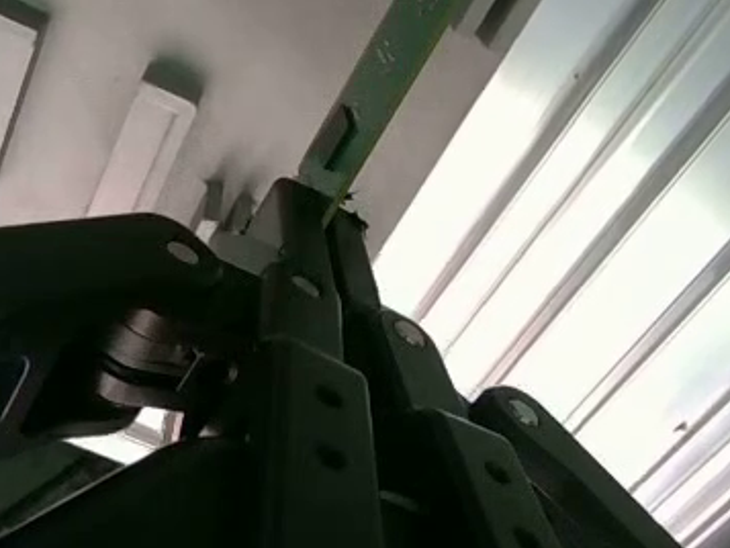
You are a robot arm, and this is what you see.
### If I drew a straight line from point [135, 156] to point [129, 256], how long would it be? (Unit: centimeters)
13.5

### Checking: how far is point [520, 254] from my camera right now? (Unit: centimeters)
27.9

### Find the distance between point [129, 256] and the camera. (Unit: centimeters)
10.3

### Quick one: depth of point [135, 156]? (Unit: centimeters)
23.0

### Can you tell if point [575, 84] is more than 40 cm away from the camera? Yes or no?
No

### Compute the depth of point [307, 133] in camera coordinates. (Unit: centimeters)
24.1

